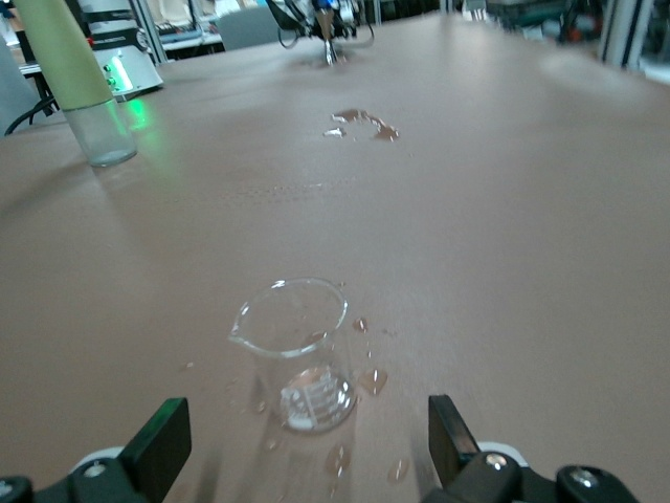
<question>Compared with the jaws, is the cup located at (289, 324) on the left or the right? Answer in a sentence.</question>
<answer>Relative to my fingers, the cup located at (289, 324) is on my left.</answer>
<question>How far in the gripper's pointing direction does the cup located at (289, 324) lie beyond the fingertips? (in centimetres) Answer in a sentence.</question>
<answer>The cup located at (289, 324) lies ahead of the gripper tips, along the gripper axis, by 10cm.</answer>
